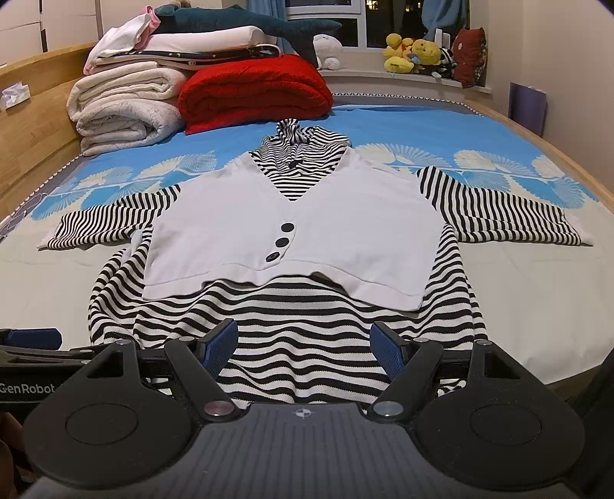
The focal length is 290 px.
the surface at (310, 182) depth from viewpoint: 55.0 cm
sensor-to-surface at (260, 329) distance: 29.9 cm
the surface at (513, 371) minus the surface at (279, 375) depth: -18.7 cm
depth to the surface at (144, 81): 84.5 cm
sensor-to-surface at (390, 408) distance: 5.7 cm
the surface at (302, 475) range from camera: 3.9 cm
